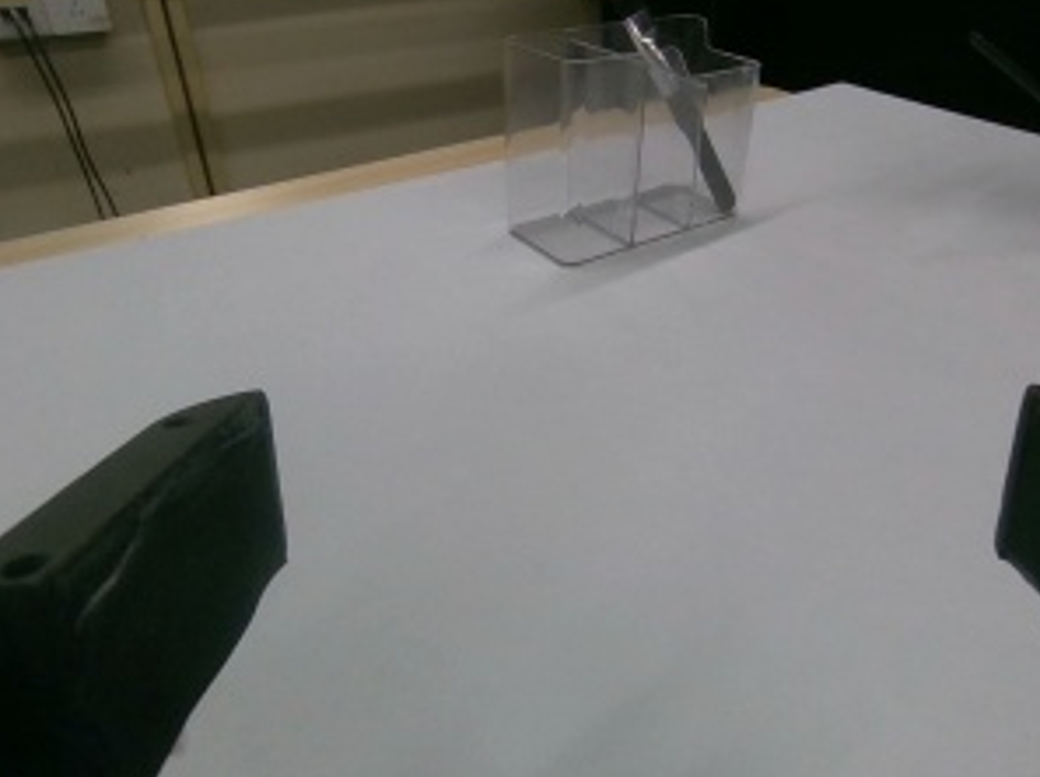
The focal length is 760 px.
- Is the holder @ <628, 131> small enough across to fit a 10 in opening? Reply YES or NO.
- YES.
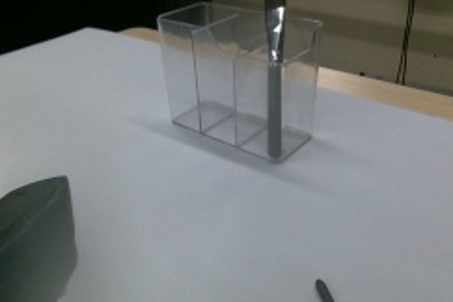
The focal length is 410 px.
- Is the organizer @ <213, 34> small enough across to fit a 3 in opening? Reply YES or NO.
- NO.
